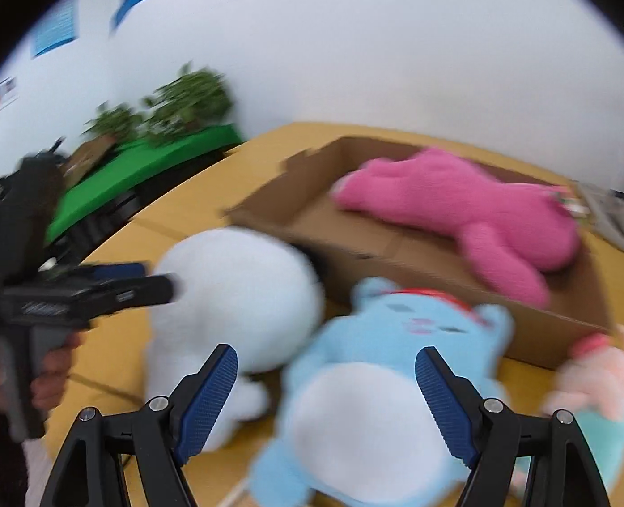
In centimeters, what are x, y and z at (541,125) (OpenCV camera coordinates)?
(72.5, -43.4, 58.7)

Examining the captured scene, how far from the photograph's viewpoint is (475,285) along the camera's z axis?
0.977ft

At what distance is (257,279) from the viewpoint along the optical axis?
202mm

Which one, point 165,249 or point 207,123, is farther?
point 207,123

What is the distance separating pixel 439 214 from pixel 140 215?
1.959 ft

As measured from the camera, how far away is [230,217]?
1.035 feet

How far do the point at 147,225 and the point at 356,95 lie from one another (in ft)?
2.659

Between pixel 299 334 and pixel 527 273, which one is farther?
pixel 527 273

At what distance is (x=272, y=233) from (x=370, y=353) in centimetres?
16.6

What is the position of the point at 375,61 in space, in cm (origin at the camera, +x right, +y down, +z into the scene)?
(20.7, -66.6, 76.3)

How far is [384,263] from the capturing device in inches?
9.19

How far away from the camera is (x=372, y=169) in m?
0.440

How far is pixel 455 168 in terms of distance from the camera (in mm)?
330

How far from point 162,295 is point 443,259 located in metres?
0.329

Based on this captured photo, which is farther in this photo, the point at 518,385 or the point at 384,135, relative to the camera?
the point at 384,135

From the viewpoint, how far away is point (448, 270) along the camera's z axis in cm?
32.5

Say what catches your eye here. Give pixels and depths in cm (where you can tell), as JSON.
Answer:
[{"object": "small pink-and-teal plush", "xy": [600, 392]}, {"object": "white plush", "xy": [234, 293], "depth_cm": 19.3}, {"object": "light blue plush", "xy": [368, 387]}]

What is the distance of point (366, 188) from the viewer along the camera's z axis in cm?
40.4
